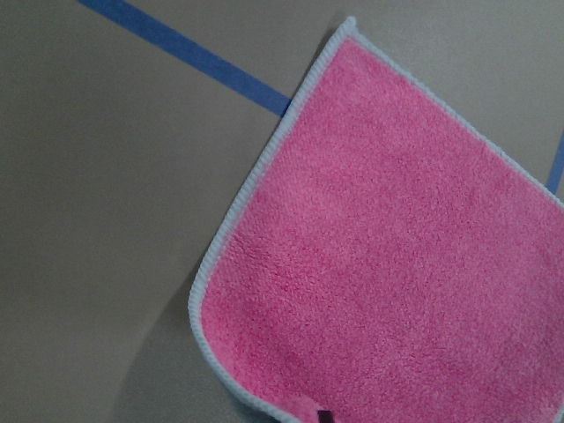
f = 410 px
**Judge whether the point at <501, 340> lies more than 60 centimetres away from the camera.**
no

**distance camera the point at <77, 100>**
17.0 centimetres

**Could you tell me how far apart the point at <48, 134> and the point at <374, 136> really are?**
15.1 centimetres

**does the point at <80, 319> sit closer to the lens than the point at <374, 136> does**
yes

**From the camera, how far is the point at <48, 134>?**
16.6 centimetres

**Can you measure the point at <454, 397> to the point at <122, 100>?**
23.1 centimetres

